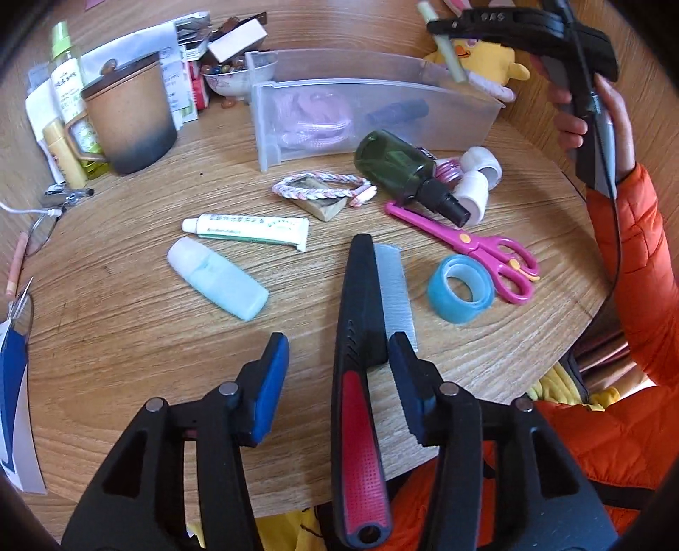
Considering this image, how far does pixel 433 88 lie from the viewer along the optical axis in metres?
0.173

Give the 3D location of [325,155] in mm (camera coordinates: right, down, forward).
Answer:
(-13, -105, 215)

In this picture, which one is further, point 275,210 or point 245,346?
point 275,210

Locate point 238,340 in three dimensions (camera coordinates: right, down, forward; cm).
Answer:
(-5.3, 3.5, 12.7)

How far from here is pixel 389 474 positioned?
0.315 ft

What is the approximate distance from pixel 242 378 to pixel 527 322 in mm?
178

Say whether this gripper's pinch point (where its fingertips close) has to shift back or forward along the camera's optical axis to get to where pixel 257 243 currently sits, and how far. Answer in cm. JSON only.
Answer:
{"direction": "forward", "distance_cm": 3.0}

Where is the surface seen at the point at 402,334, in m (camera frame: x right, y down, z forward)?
(0.027, 0.026, 0.110)

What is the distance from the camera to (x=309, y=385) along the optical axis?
11.8 cm

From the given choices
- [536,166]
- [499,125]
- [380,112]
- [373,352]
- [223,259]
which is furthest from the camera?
[499,125]

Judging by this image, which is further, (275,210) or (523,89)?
(523,89)

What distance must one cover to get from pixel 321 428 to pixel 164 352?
9.4 centimetres

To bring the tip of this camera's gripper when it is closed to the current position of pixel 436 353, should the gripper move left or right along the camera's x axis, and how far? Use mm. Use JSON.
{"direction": "right", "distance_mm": 54}

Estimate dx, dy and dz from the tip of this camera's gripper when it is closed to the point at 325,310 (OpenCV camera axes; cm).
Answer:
(-0.7, -1.5, 1.0)

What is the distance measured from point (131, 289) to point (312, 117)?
0.181m

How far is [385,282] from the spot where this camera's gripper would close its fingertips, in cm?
4.3

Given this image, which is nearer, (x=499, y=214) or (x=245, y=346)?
(x=245, y=346)

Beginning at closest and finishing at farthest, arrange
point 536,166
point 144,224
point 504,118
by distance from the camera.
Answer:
1. point 144,224
2. point 536,166
3. point 504,118

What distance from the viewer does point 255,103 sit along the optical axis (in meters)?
0.144

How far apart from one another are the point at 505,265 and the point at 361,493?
0.545 feet

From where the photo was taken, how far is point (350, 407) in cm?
9.3

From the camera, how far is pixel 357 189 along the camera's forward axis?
6.85 inches

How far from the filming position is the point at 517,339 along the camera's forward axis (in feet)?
0.453

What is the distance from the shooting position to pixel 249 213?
6.84 inches

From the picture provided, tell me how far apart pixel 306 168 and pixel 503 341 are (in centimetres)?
19.8

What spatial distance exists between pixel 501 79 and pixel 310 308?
45.6cm

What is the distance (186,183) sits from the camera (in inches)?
7.38
